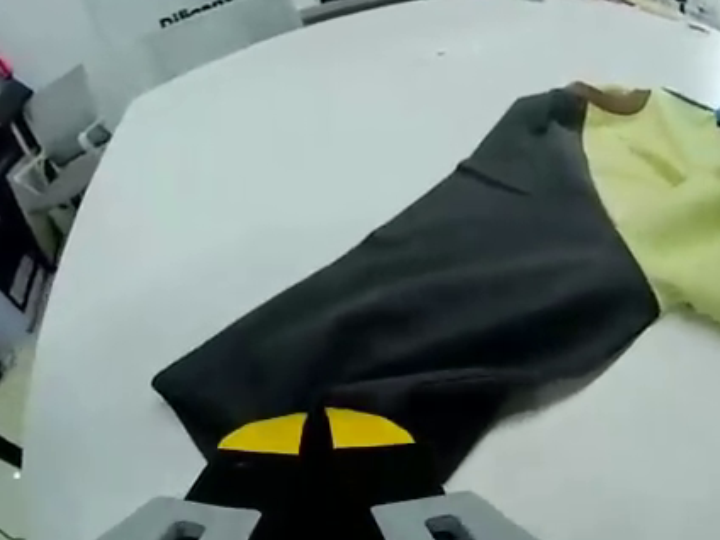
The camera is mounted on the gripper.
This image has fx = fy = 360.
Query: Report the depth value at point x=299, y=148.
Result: 28.0 centimeters
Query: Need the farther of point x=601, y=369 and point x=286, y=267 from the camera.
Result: Point x=286, y=267
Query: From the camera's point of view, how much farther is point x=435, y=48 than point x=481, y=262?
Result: 27.3 centimeters
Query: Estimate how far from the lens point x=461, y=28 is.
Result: 50.8 centimeters
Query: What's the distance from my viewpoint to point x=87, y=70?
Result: 145.6 centimeters
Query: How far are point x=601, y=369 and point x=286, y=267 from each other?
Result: 16.1 centimeters
